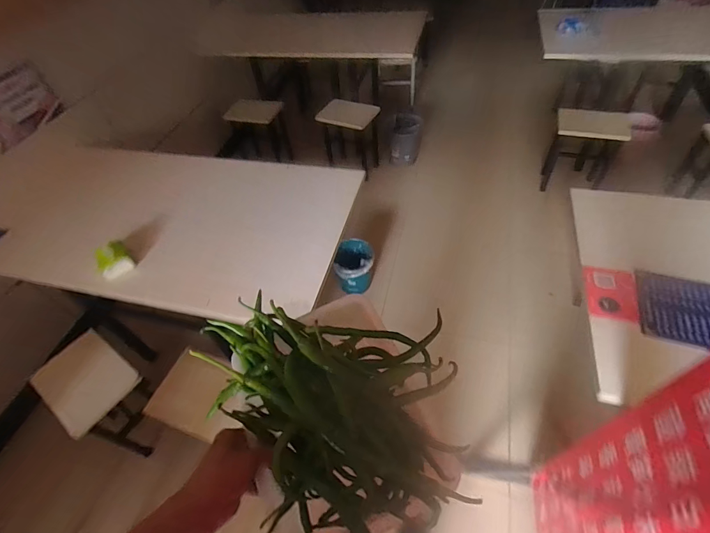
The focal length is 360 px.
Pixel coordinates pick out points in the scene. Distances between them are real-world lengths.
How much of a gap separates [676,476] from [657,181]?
219.3 cm

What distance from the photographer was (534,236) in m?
2.018

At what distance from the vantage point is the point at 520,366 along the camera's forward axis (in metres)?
1.578

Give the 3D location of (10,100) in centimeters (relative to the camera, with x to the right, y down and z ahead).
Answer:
(-127.8, -61.7, 134.6)

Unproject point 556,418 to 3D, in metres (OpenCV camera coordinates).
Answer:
(0.747, 0.565, 1.345)

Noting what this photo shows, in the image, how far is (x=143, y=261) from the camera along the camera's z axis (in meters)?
1.187

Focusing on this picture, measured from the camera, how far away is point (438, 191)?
2316 millimetres

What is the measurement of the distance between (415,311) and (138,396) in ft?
4.452

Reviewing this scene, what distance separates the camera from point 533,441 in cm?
135.4

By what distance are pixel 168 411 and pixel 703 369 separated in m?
1.404

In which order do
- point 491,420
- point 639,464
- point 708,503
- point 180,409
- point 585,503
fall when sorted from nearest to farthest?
1. point 708,503
2. point 639,464
3. point 585,503
4. point 180,409
5. point 491,420

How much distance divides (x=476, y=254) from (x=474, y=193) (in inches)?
18.62

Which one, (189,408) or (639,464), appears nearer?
(639,464)

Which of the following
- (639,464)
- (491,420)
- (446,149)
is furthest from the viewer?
(446,149)

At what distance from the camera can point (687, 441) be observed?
0.569m

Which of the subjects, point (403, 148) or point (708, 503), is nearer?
point (708, 503)

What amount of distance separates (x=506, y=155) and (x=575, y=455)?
209.4cm

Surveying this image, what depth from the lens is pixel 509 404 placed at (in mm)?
1499

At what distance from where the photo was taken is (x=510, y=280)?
1899 mm

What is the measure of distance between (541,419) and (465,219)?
3.777ft

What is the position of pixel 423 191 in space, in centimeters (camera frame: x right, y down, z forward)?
(43.8, -47.9, 231.5)

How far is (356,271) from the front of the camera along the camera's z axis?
1.777m
